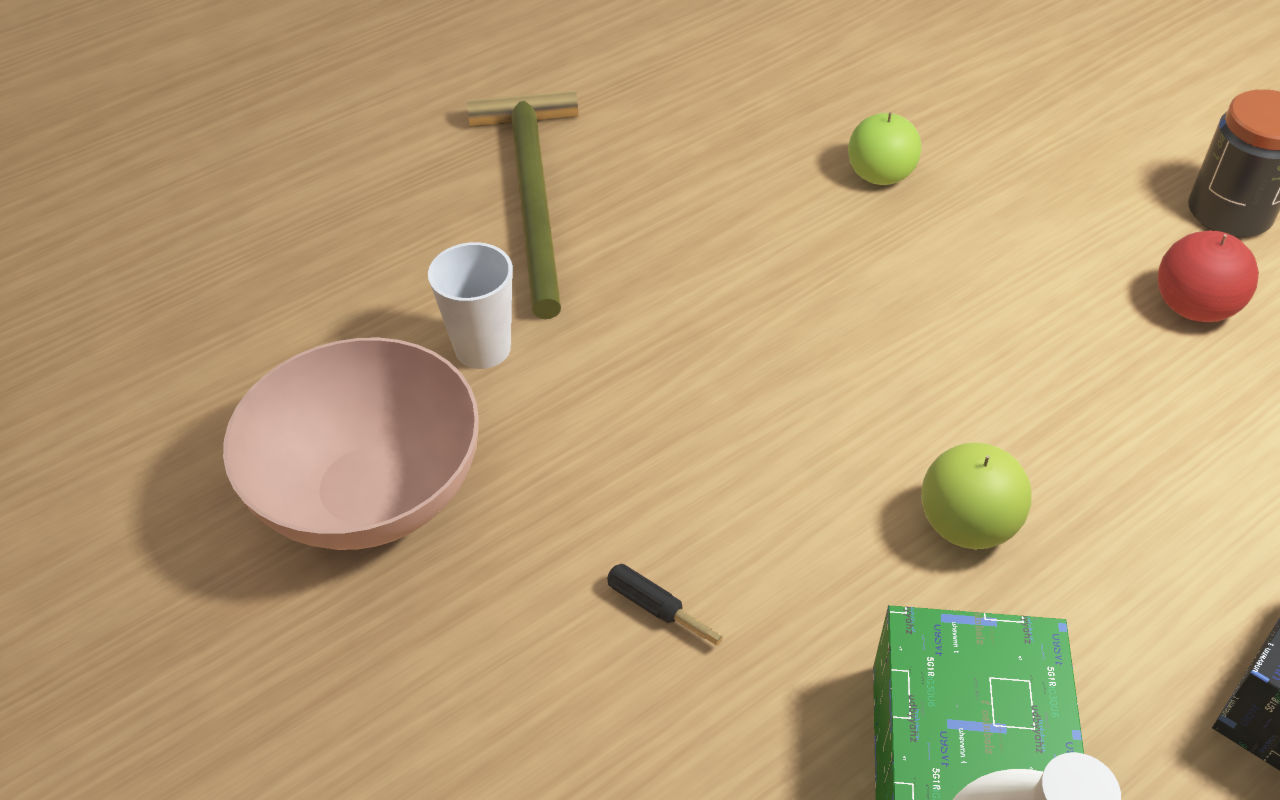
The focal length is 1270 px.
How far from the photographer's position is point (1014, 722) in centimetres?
76.2

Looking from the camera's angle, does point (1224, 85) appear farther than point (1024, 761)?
Yes

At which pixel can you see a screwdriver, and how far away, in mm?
(656, 600), 895 mm

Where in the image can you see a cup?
(480,316)

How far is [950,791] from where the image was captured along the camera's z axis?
735 millimetres

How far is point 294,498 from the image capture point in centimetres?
97.1

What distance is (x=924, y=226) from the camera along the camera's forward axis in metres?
1.175

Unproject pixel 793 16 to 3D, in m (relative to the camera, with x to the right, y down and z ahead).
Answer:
(0.170, -0.425, 1.406)

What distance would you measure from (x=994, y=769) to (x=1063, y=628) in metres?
0.112

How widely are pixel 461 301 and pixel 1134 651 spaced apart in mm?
558

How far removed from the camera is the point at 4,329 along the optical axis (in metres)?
1.110

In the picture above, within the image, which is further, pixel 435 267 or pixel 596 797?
pixel 435 267

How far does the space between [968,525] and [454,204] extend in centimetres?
58.3

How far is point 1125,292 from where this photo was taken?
3.655 ft

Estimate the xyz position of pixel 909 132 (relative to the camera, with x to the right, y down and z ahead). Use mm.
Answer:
(250, -248, 1175)

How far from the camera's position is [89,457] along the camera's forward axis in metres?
1.014

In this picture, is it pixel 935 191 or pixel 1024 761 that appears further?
pixel 935 191

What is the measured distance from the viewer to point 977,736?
2.482 feet

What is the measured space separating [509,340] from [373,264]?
6.91 inches
